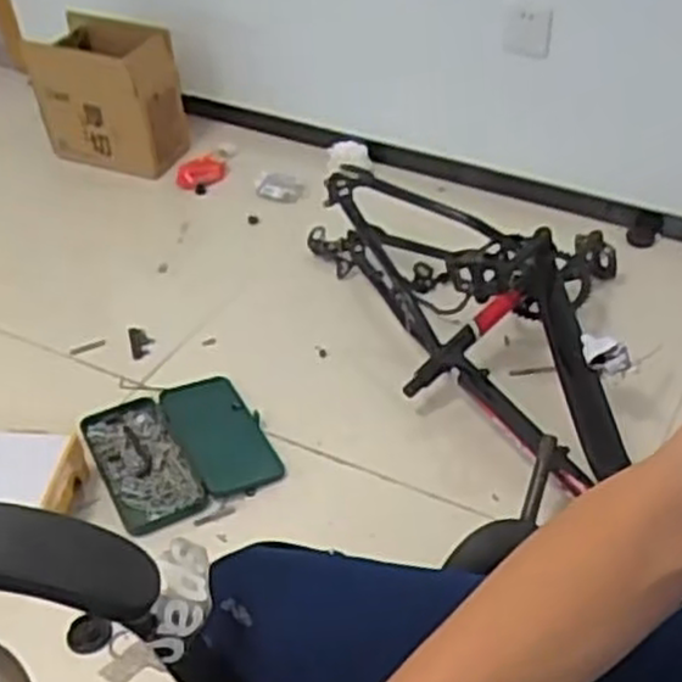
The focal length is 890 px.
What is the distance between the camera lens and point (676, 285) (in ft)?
5.280

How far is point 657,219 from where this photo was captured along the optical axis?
1.768 m

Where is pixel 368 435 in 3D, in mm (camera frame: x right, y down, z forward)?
(44, 151, 1417)

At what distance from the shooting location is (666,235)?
68.63 inches

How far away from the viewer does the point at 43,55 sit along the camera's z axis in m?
1.768

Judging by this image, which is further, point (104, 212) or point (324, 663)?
point (104, 212)

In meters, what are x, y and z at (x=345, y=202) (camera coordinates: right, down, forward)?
(0.010, -0.228, 1.545)

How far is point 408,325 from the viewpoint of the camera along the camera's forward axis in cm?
153.0

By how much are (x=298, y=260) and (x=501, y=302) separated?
0.461 meters

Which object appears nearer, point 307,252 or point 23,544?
point 23,544

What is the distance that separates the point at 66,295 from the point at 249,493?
56.4 cm

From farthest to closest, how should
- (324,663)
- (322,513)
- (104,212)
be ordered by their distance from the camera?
(104,212)
(322,513)
(324,663)

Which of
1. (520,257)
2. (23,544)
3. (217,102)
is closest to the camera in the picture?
(23,544)

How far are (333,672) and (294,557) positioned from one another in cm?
8.3

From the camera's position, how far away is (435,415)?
145.2 cm

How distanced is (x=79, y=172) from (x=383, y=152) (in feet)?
2.060

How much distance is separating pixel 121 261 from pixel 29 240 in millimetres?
201

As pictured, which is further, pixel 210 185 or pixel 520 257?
pixel 210 185

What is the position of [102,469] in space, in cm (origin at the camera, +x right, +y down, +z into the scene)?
(-34.9, 19.1, 133.0)

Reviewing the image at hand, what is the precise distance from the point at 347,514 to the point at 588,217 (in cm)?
82.5

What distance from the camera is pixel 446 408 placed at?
1457 millimetres

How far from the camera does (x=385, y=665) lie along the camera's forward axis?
1.766 ft

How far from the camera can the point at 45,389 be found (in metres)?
1.547
